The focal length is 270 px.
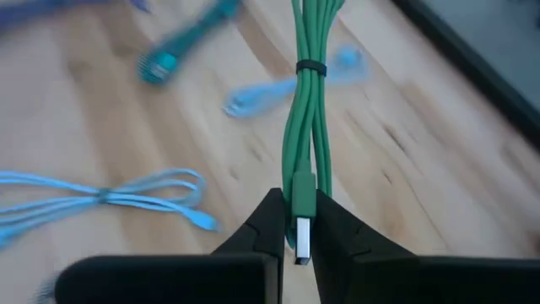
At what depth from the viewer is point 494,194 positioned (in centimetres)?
26.9

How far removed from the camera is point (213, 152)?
24.1 centimetres

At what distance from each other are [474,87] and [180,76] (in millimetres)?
343

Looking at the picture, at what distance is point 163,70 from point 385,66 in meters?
0.246

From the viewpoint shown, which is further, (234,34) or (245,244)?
(234,34)

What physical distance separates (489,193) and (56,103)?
0.411 meters

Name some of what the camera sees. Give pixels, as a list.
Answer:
- green USB cable (305, 118)

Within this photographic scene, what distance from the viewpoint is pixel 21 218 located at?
0.632 ft

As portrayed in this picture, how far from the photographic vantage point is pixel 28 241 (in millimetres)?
189

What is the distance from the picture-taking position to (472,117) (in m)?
0.309

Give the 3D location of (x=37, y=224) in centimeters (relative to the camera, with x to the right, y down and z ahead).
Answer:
(-16.5, 5.0, 19.5)

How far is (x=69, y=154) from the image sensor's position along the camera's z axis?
0.221 meters

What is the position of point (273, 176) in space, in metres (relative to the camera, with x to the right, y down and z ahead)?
(0.003, 0.019, 0.241)

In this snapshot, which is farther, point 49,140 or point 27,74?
point 27,74

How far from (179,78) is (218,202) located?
132 millimetres

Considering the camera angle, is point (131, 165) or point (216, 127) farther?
point (216, 127)

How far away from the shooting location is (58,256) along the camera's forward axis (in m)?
0.188

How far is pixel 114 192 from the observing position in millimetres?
207
